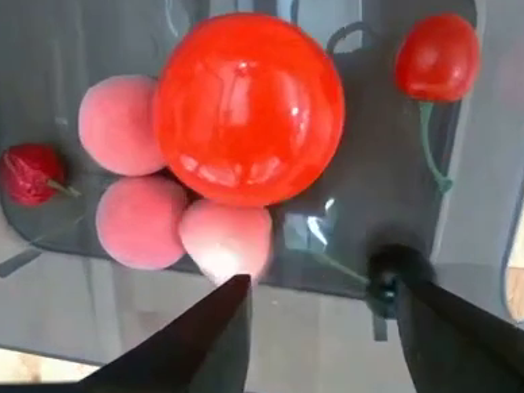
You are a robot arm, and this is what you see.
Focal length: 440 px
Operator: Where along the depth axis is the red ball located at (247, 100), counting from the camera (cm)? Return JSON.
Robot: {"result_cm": 10.9}
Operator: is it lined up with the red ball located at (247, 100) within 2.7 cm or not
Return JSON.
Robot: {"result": false}
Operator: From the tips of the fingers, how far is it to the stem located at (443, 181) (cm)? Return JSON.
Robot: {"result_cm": 6.8}
